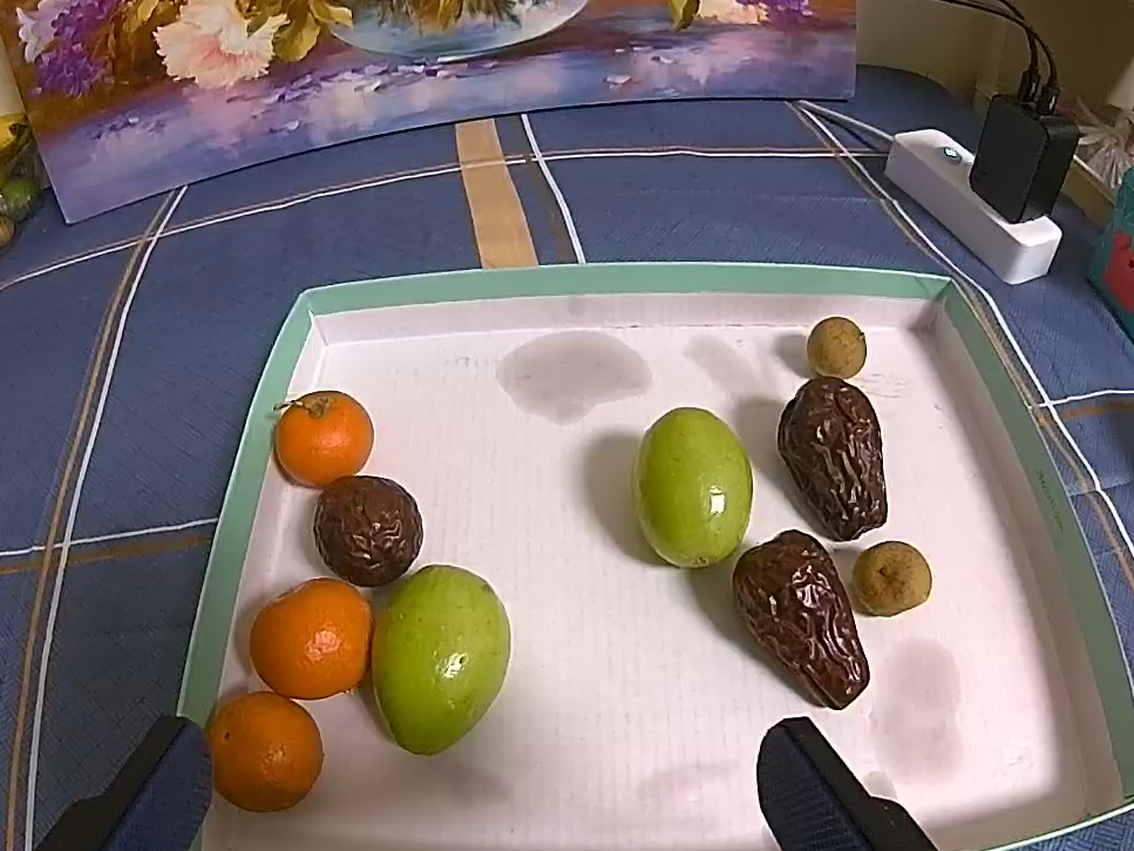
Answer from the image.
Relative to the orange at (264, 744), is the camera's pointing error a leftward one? no
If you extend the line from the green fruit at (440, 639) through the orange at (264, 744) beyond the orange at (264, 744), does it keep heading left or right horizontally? left
